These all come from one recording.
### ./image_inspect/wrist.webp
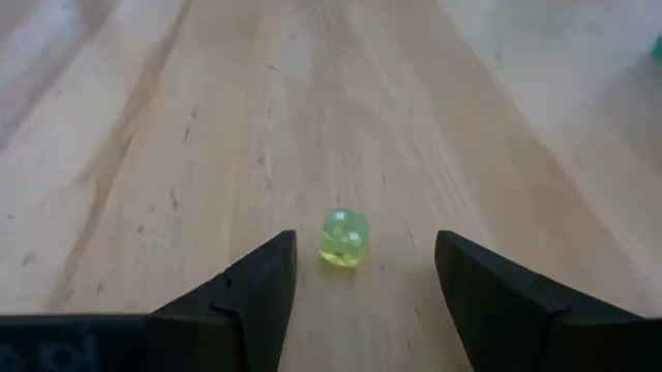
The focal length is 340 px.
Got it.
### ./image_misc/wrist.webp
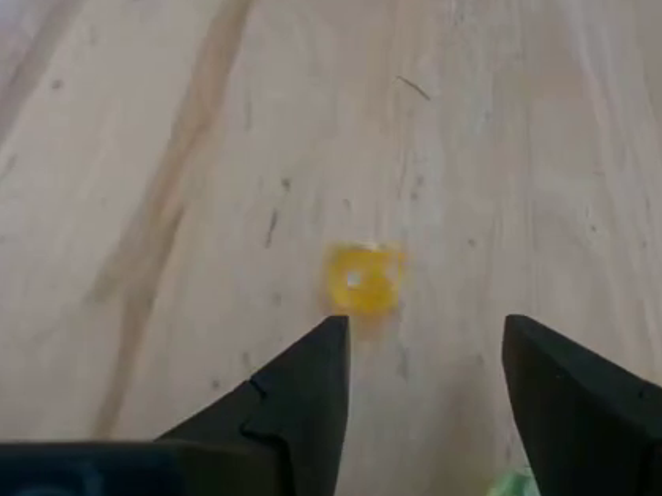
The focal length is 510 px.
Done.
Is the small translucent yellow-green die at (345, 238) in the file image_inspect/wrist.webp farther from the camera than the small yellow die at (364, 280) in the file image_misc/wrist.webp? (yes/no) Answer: no
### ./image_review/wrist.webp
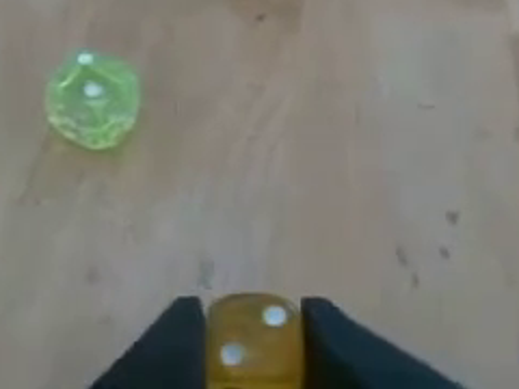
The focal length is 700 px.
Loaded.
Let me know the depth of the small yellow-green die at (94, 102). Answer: approx. 11.2 centimetres
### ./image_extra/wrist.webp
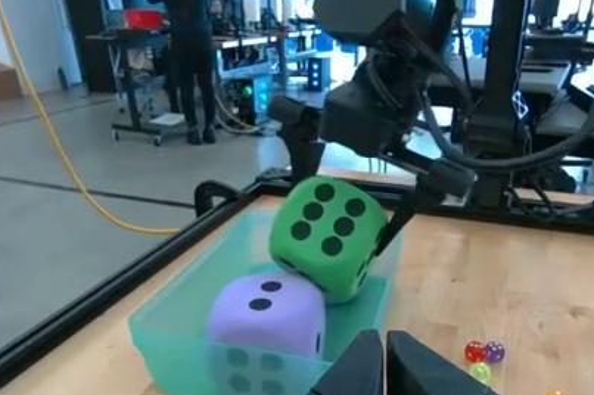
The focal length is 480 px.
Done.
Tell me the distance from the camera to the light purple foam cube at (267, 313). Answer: approx. 35.5 centimetres
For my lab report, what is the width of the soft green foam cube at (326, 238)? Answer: approx. 9.0 centimetres
